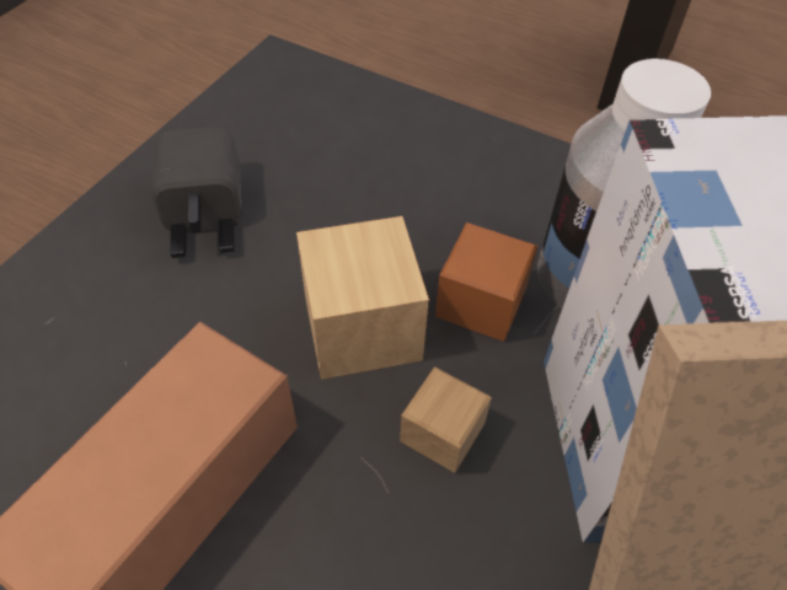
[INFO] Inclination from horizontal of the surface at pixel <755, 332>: 18°
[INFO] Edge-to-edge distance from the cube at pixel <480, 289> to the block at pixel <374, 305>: 0.4 inches
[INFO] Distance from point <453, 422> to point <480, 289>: 2.3 inches
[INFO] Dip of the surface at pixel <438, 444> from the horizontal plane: 90°
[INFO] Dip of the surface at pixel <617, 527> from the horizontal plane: 90°
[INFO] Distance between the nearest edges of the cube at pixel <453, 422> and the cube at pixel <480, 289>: 1.4 inches
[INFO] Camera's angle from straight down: 37°
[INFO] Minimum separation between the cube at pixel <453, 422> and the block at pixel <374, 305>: 0.7 inches
